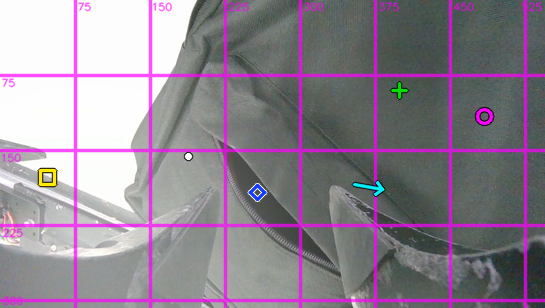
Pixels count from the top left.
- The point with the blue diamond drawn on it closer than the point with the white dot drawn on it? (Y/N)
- Y
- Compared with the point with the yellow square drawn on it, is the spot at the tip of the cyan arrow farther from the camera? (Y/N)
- N
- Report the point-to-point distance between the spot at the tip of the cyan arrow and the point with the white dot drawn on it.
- around 143 mm
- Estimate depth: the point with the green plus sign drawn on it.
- around 181 mm
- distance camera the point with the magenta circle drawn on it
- around 168 mm
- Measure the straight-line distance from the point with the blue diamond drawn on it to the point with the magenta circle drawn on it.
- around 148 mm
